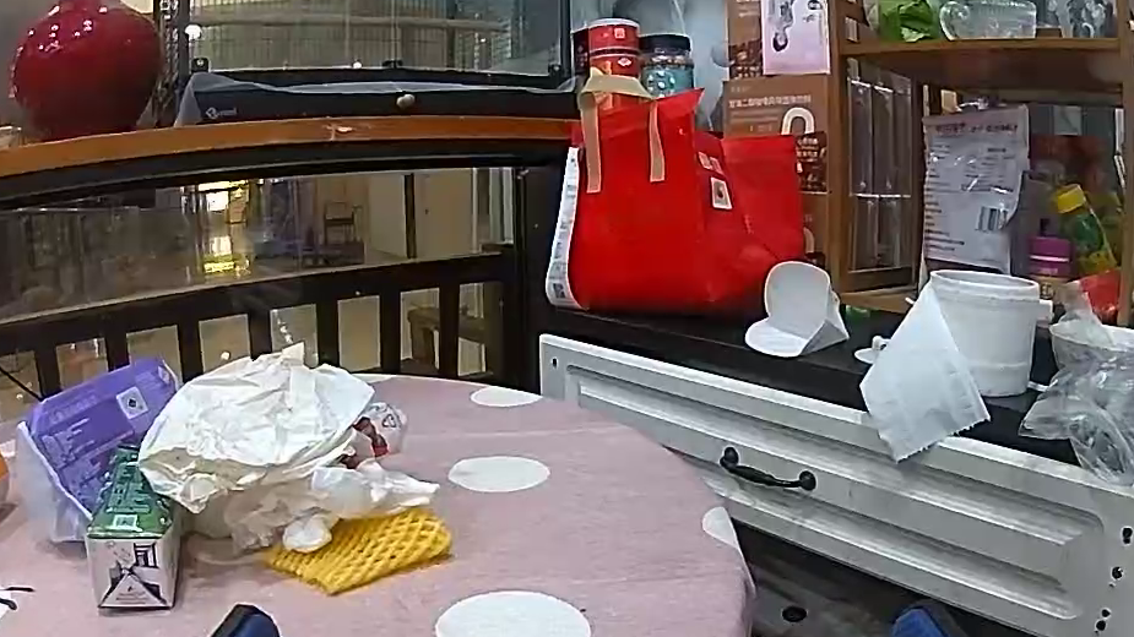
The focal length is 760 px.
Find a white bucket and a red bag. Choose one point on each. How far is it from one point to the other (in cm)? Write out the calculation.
White bucket: at (992, 311), depth: about 55.2 cm
Red bag: at (685, 217), depth: about 80.9 cm
Offset across the image: about 25.8 cm
Depth offset = 80.9 - 55.2 = 25.7 cm
Straight-line distance = sqrt(offset across the image^2 + depth offset^2) = sqrt(25.8^2 + 25.7^2) = 36.4 cm
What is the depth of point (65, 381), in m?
1.115
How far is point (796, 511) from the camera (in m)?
0.702
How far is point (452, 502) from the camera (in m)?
0.483
